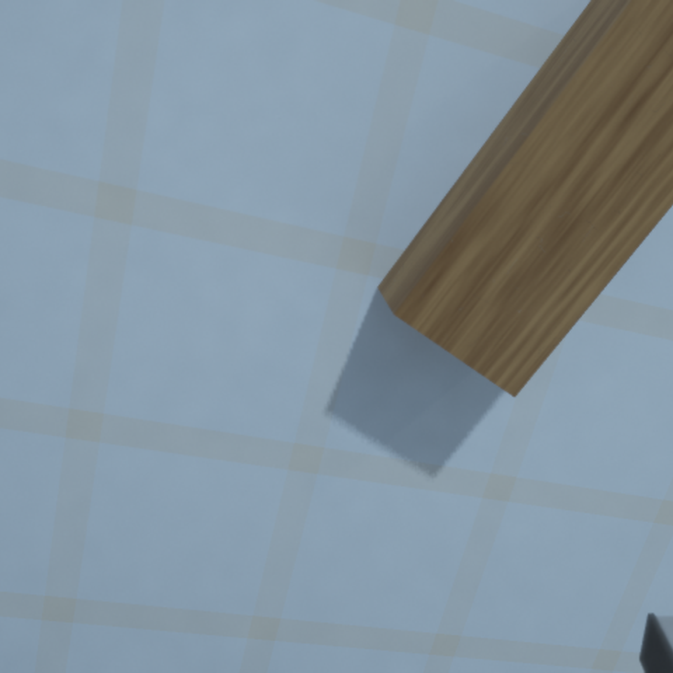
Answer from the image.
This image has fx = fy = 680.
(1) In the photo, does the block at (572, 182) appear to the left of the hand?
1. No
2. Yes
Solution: 1.
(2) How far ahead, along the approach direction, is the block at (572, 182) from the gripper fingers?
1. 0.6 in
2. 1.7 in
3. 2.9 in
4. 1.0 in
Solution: 3.
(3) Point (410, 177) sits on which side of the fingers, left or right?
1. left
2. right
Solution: 2.
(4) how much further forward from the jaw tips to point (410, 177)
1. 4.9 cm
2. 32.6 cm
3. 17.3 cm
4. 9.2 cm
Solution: 4.
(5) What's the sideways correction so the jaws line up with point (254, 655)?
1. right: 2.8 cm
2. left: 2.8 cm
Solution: 2.
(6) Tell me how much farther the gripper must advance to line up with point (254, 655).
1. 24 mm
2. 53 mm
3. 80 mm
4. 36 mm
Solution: 3.
